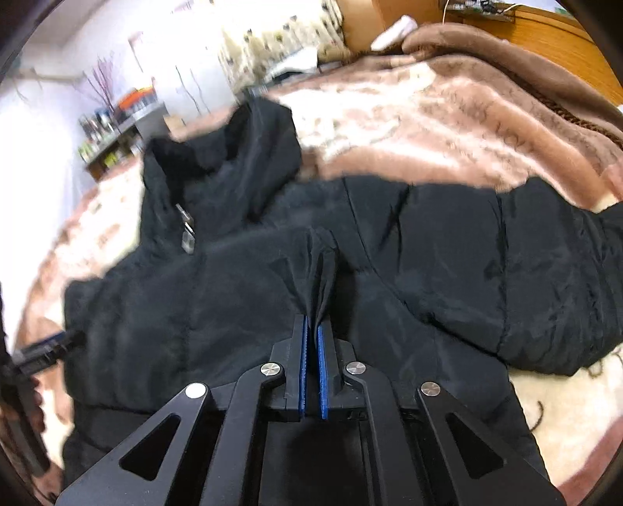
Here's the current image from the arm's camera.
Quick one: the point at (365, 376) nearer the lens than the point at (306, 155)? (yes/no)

yes

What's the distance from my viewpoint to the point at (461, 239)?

about 5.8 inches

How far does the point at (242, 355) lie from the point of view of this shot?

about 5.5 inches

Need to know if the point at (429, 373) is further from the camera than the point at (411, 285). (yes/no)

no

